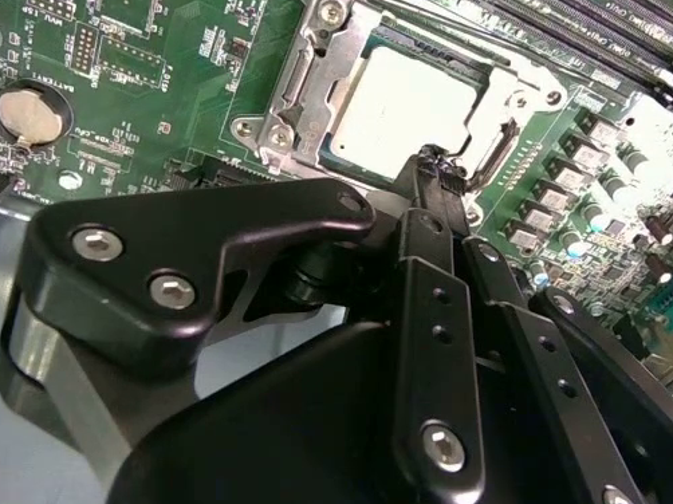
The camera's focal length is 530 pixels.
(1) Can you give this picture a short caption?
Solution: Black gripper over a green motherboard
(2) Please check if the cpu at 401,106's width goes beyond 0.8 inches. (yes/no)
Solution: Yes.
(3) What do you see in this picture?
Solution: A black mechanical gripper with metal screws reaches over a green circuit board that has a processor in a metal socket frame, a round coin battery and other electronic components.
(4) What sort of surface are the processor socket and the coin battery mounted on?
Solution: They are mounted on a green printed circuit board.
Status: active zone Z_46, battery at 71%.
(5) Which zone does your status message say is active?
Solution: Z_46
